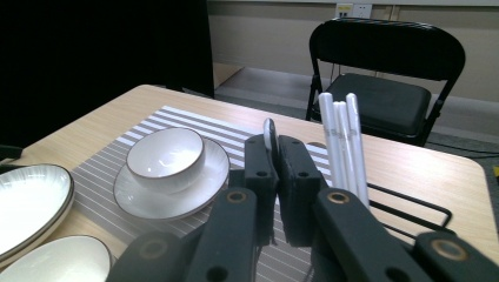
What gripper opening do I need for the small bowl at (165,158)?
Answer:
Maybe 111 mm.
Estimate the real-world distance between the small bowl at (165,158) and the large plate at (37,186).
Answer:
Close to 223 mm.
